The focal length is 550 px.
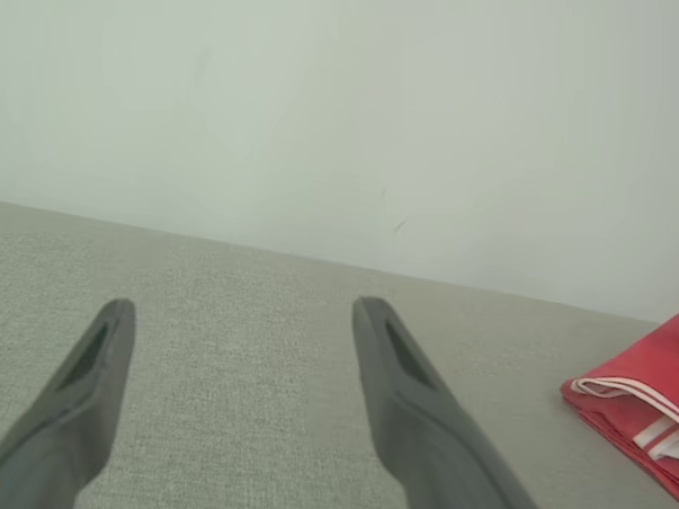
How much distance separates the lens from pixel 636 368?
371mm

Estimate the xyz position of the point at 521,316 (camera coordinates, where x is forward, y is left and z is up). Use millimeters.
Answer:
(513, -158, -57)

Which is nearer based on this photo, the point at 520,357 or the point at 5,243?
the point at 5,243

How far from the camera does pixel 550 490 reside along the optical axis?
0.954ft

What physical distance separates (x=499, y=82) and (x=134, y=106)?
40.2 cm

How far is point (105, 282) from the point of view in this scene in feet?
1.133

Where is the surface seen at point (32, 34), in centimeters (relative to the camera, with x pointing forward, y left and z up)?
(52.5, 31.2, 22.9)

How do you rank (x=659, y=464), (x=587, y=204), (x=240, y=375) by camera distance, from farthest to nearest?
(x=587, y=204) > (x=659, y=464) > (x=240, y=375)

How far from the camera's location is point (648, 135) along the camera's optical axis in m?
0.720

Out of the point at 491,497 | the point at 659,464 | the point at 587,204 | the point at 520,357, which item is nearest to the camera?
the point at 491,497

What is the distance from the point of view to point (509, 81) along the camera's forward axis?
0.658 meters

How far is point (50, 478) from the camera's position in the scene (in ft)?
0.212

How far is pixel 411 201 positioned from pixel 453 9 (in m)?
0.207

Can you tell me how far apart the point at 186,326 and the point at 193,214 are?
0.334 metres

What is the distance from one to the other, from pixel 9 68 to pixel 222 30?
0.227 m

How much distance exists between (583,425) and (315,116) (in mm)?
412

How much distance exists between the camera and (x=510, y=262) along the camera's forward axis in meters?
0.750

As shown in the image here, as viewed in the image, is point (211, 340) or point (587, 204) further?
point (587, 204)

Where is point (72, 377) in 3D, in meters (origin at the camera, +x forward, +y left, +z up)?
(0.079, 0.042, -0.019)

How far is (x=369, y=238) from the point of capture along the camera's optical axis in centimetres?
69.5

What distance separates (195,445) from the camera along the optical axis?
0.783 feet

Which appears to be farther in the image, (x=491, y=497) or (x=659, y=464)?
(x=659, y=464)
